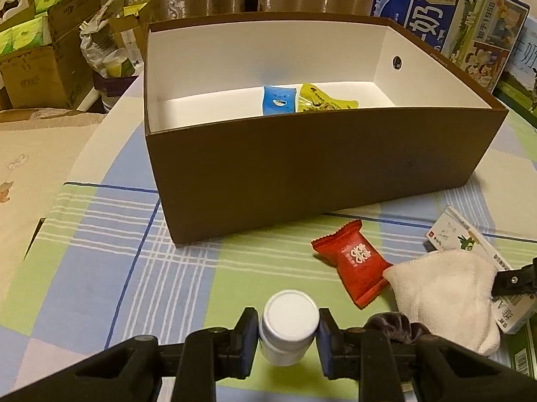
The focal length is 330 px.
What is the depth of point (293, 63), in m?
0.428
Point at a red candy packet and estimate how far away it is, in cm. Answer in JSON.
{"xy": [359, 264], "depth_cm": 26.4}
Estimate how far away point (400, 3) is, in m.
0.377
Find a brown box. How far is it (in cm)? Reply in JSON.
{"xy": [230, 169], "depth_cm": 22.9}
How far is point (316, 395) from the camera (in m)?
0.215
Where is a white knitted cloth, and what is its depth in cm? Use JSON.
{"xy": [442, 290], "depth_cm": 21.9}
